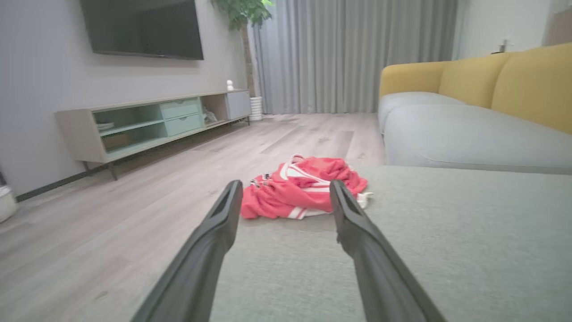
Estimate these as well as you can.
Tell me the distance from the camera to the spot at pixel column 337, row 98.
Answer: Maybe 12.0 ft.
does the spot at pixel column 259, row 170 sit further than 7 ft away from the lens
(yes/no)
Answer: no
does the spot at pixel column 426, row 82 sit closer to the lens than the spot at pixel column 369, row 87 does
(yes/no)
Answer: yes
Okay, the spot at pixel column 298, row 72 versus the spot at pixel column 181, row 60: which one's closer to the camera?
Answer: The spot at pixel column 181, row 60 is closest.
